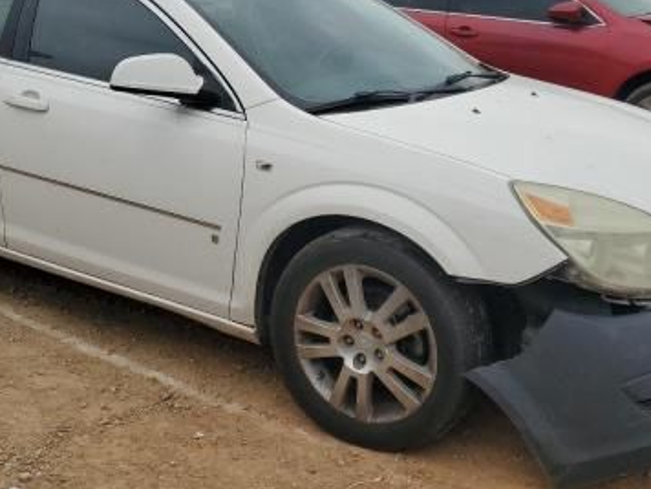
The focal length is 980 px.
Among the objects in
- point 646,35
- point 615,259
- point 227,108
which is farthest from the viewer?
point 646,35

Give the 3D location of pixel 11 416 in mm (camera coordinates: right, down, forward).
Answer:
(-1054, 575, 3311)

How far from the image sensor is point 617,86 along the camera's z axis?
6.67 metres

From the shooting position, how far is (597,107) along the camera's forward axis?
3.81m

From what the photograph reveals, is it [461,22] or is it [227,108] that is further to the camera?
[461,22]

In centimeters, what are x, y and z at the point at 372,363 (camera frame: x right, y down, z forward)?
(14, 36, 305)

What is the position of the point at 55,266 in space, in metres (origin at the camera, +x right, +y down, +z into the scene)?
(-1.06, 0.09, 3.82)

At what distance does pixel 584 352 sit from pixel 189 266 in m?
1.39

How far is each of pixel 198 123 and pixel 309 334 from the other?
81 cm

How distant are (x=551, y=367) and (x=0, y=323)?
2.38 meters

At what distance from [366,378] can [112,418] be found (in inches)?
35.3

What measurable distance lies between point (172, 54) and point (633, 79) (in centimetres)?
423

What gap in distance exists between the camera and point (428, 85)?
12.1 ft

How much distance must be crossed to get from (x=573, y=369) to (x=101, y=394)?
5.49 ft

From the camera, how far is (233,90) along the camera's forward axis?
3.29m

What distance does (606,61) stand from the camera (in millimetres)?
6663

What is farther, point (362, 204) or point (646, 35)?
point (646, 35)

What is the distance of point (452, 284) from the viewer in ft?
9.43

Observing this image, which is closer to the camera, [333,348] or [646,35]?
[333,348]

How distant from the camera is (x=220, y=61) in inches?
132

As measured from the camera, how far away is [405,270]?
2899 mm

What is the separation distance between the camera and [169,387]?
357 centimetres

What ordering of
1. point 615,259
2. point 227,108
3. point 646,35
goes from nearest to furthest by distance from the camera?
point 615,259 → point 227,108 → point 646,35
